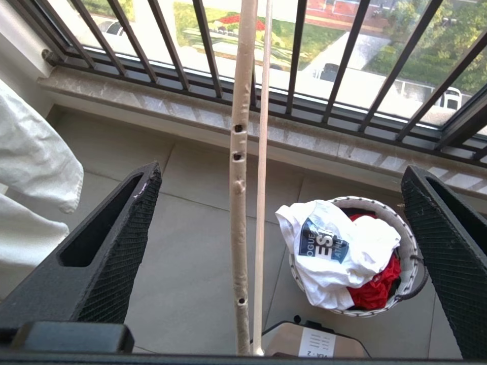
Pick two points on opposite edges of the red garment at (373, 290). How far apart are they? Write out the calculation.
True size ≈ 17.0 cm
Endpoints: (354, 305), (400, 271)
Size in the image = √((400 − 354)² + (305 − 271)²) = 57 px
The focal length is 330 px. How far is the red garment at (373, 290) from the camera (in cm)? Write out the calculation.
Distance from the camera = focal length × true size / size in the image = 330 × 17.0 / 57 = 98.4 cm
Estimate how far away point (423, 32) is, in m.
0.702
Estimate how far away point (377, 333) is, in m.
1.216
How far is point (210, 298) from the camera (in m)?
1.281
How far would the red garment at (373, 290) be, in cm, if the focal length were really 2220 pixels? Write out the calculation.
Distance from the camera = focal length × true size / size in the image = 2220 × 17.0 / 57 = 662.1 cm
